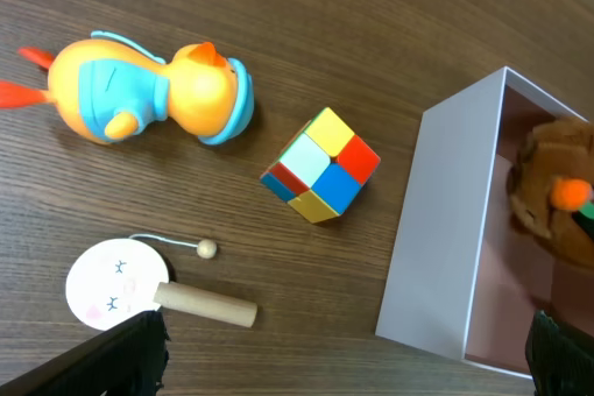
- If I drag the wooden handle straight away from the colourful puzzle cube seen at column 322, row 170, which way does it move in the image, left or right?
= left
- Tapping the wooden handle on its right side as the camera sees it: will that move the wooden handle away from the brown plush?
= yes
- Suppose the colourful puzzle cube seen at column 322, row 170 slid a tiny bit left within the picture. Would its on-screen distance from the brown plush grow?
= yes
